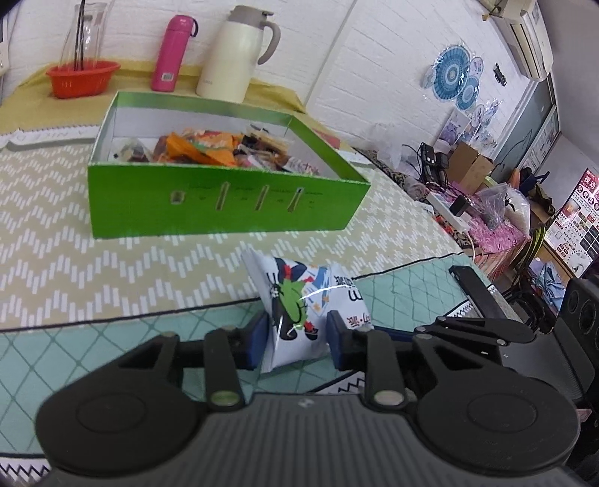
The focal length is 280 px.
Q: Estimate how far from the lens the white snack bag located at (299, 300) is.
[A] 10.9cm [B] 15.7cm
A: [B]
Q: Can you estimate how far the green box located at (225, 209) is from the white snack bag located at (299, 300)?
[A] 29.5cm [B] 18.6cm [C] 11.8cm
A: [C]
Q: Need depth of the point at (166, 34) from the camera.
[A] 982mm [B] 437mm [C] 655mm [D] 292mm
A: [B]
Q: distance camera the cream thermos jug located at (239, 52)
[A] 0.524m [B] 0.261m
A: [A]
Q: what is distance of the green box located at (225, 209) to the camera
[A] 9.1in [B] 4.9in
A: [A]
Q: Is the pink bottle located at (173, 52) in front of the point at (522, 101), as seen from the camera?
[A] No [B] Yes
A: [B]
